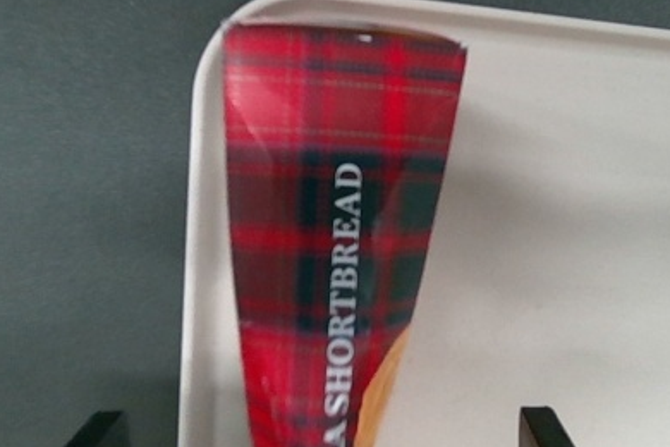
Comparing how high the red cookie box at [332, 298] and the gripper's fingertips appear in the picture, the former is higher.
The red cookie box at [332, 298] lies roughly 0.07 meters from the fingertips.
